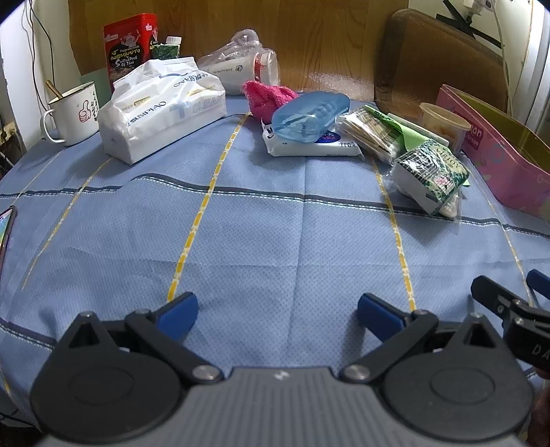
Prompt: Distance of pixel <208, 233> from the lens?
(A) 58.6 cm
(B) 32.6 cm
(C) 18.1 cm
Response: C

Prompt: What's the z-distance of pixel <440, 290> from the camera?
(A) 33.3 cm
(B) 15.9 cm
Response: B

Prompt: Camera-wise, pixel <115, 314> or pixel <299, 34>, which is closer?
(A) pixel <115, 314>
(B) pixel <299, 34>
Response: A

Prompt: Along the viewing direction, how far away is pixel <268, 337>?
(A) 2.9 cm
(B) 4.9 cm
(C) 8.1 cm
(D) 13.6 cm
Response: D

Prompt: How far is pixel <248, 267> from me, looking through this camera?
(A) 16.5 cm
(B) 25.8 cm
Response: A

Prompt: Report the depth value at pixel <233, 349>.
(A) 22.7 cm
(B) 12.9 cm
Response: B

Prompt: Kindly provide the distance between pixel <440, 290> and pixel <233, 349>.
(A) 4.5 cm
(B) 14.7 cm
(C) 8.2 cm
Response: B

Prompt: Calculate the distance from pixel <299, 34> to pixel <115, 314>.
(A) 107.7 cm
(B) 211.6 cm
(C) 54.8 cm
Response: C

